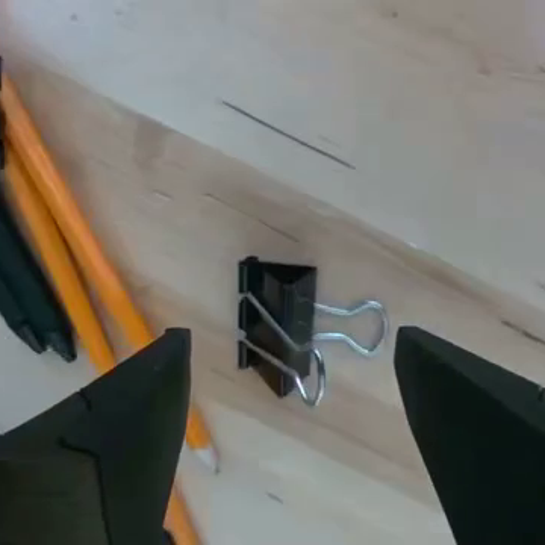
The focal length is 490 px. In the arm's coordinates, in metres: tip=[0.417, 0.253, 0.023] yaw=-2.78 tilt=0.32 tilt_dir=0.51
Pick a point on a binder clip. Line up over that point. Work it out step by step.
Binder clip: at (277, 286)
Where the gripper would land: (326, 302)
Offset right in the image ~ -0.012 m
Offset up in the image ~ 0.006 m
Image right, in the arm's axes = (cos(yaw), sin(yaw)) = (cos(-2.78), sin(-2.78)) = (-0.935, -0.354)
Image up, in the arm's axes = (-sin(yaw), cos(yaw)) = (0.354, -0.935)
Move = offset right * image right + offset up * image up = -0.012 * (-0.935, -0.354) + 0.006 * (0.354, -0.935) = (0.013, -0.001) m
New position = tip + move = (0.417, 0.253) + (0.013, -0.001) = (0.430, 0.252) m
Length of the move = sqrt(0.013**2 + (-0.001)**2) = 0.013 m
Lined up before the move (within 0.02 m)? 0.013 < 0.02, so yes
